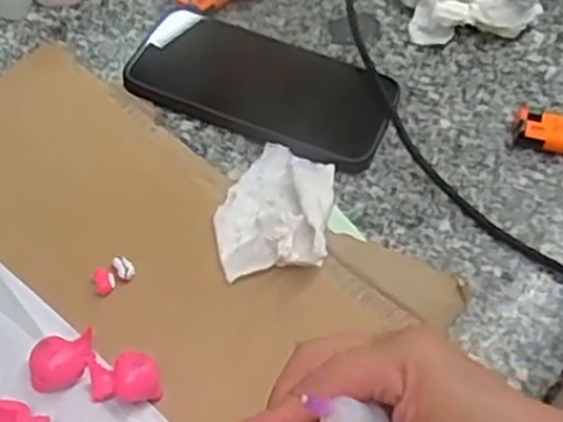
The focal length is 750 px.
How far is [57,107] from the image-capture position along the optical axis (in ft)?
1.509

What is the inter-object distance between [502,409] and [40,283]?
229 mm

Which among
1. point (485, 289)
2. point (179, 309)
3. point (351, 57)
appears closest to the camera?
point (179, 309)

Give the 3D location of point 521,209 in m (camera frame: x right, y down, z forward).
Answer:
(0.136, 0.001, 0.459)

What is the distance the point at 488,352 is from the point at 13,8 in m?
0.378

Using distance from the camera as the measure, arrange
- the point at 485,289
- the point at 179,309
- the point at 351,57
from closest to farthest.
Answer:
the point at 179,309 < the point at 485,289 < the point at 351,57

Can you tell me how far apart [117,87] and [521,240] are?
260 millimetres

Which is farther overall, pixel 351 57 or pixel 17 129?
pixel 351 57

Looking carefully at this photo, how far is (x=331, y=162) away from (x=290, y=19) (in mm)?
139

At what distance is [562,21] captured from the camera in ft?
1.865

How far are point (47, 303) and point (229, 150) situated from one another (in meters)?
0.152

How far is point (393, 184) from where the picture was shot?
0.461 metres

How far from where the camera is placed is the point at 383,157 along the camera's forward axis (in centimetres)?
47.2

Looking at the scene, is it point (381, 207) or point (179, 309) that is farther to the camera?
point (381, 207)

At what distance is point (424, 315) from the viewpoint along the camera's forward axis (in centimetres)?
40.5

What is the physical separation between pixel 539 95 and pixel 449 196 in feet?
0.376

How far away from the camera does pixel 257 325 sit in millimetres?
382

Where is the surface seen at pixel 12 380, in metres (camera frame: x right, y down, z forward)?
(-0.127, 0.080, 0.338)

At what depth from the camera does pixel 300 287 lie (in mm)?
402

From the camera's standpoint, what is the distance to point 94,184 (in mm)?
419

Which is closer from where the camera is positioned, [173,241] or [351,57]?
[173,241]

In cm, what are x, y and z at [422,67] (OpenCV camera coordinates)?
(9.1, -9.3, 52.5)

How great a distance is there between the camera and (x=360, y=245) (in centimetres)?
42.5
